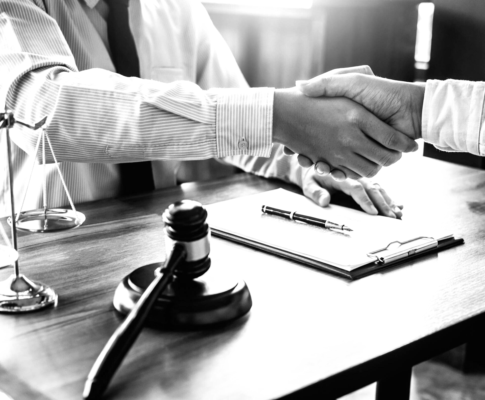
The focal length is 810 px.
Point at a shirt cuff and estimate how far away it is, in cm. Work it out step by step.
Pixel: (244, 121)
Endpoints: (241, 154), (247, 88)
Size in pixels = sqrt((247 - 241)^2 + (154 - 88)^2) = 66 px
Physical size ≈ 9.2 cm
Depth = focal length * physical size / size in pixels = 810 * 9.2 / 66 = 112.9 cm
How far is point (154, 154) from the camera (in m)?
1.163
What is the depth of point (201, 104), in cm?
111.9
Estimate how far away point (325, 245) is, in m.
0.964
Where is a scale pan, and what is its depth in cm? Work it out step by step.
Pixel: (48, 220)
Endpoints: (7, 222), (85, 218)
Size in pixels = sqrt((85 - 7)^2 + (222 - 218)^2) = 78 px
Physical size ≈ 8.2 cm
Depth = focal length * physical size / size in pixels = 810 * 8.2 / 78 = 85.2 cm
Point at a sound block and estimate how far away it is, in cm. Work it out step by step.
Pixel: (187, 298)
Endpoints: (115, 295), (251, 301)
Size in pixels = sqrt((251 - 115)^2 + (301 - 295)^2) = 136 px
Physical size ≈ 13.5 cm
Depth = focal length * physical size / size in pixels = 810 * 13.5 / 136 = 80.4 cm
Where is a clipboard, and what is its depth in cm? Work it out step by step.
Pixel: (326, 259)
Endpoints: (207, 216), (460, 243)
Size in pixels = sqrt((460 - 207)^2 + (243 - 216)^2) = 254 px
Physical size ≈ 31.1 cm
Depth = focal length * physical size / size in pixels = 810 * 31.1 / 254 = 99.2 cm
